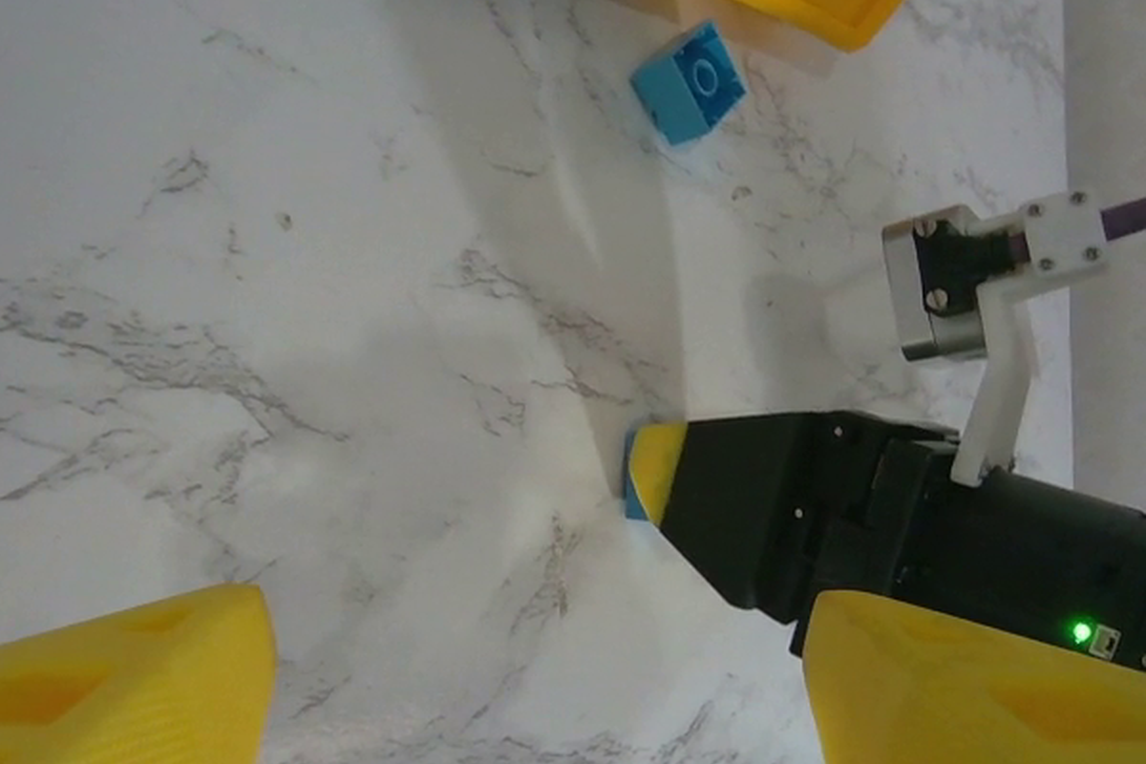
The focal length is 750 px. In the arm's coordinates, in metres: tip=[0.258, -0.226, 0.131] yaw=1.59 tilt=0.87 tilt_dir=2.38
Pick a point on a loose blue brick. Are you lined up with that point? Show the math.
Loose blue brick: at (686, 83)
Where the gripper would land if it went straight down: (234, 529)
Gap right in the picture ≈ 0.147 m
Gap up in the picture ≈ 0.154 m
Picture right, in the arm's axes = (cos(yaw), sin(yaw)) = (cos(1.59), sin(1.59)) = (-0.019, 1.000)
Picture up, in the arm's axes = (-sin(yaw), cos(yaw)) = (-1.000, -0.019)
Move = gap right × picture right + gap up × picture up = 0.147 × (-0.019, 1.000) + 0.154 × (-1.000, -0.019) = (-0.157, 0.144) m
Target = tip + move = (0.258, -0.226) + (-0.157, 0.144) = (0.101, -0.082) m
Length of the move = √((-0.157)² + 0.144²) = 0.213 m
Lined up (within 0.02 m)? 0.213 ≥ 0.02, so no
